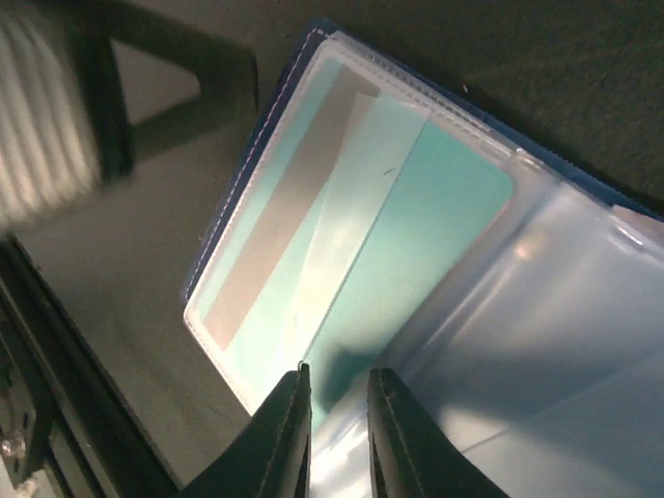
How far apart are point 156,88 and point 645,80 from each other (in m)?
0.16

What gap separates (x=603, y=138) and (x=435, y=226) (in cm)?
3.4

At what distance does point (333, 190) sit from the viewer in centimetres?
10.4

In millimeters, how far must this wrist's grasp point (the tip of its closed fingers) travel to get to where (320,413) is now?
17

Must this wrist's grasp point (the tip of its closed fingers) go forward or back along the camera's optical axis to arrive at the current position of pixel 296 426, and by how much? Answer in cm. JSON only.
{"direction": "back", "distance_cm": 2.3}

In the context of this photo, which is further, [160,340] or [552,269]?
[160,340]

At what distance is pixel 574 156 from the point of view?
0.08 meters

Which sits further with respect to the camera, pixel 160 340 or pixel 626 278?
pixel 160 340

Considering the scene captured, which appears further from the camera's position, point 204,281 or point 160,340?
point 160,340

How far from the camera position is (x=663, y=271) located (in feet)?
0.22

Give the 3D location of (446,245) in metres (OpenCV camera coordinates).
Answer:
(0.025, -0.001, 0.086)

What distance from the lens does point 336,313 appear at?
104mm

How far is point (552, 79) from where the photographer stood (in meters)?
0.08

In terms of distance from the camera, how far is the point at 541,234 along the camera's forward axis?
0.252ft

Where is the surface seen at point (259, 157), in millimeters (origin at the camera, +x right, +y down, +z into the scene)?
(-20, -28, 123)

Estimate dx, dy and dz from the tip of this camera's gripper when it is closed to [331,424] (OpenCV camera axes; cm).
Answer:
(-0.2, 1.2, 1.0)

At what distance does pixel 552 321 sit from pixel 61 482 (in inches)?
10.50

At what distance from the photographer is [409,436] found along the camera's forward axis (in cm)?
6.3

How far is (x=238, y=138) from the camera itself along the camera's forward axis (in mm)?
133

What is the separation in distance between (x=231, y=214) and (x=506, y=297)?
86mm

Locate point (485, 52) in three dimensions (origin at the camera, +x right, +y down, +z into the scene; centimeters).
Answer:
(3.3, -4.2, 8.6)

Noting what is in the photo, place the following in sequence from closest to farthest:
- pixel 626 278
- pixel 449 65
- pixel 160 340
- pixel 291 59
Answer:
1. pixel 626 278
2. pixel 449 65
3. pixel 291 59
4. pixel 160 340

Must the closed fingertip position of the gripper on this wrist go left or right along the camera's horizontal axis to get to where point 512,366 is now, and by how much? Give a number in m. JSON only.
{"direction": "right", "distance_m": 0.035}

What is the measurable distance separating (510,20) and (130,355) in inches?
7.24

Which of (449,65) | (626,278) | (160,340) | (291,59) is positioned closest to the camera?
(626,278)

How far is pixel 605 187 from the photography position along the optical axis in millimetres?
72
